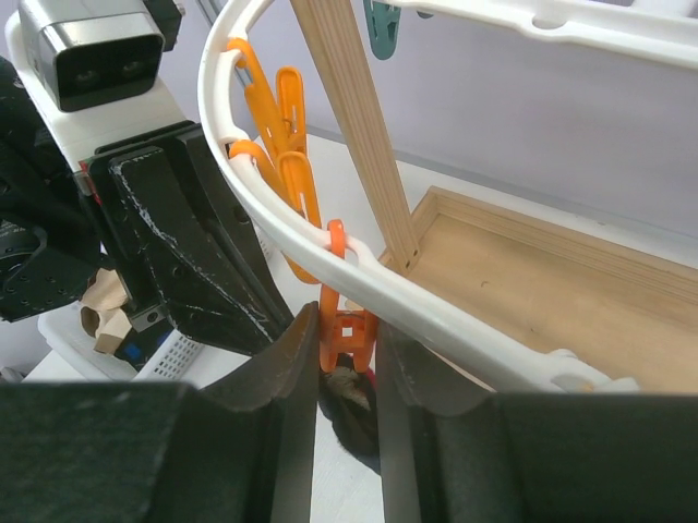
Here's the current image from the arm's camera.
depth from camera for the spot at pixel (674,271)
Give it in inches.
19.5 in
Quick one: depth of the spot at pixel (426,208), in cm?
65.3 cm
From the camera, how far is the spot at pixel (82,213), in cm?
26.3 cm
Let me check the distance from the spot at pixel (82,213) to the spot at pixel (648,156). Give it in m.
0.598 m
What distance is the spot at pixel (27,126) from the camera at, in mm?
216 mm
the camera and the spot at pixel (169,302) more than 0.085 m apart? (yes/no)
Yes
